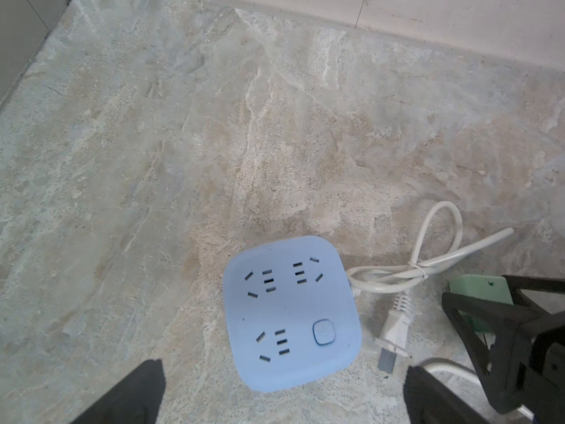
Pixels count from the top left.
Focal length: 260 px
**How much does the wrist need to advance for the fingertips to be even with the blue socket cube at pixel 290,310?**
0.086 m

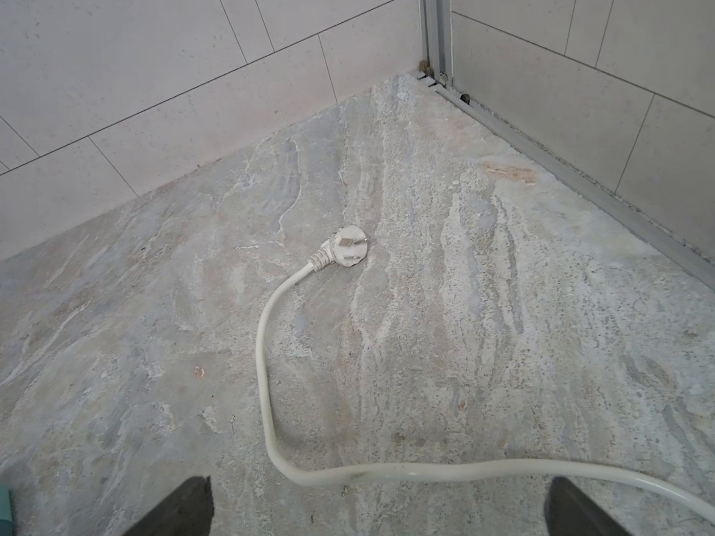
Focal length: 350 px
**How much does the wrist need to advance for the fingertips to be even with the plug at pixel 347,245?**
0.214 m

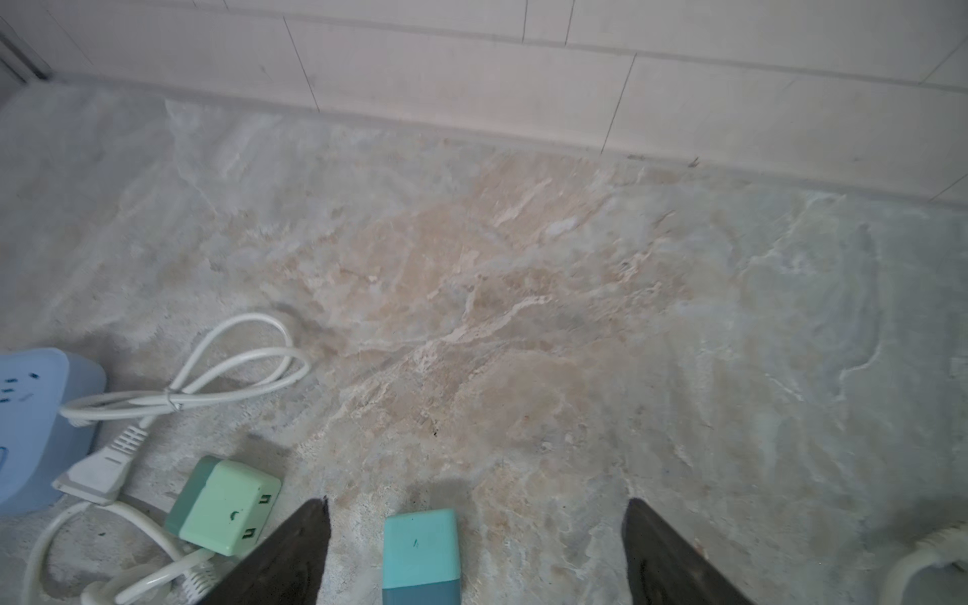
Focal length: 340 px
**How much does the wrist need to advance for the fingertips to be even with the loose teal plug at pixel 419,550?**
0.053 m

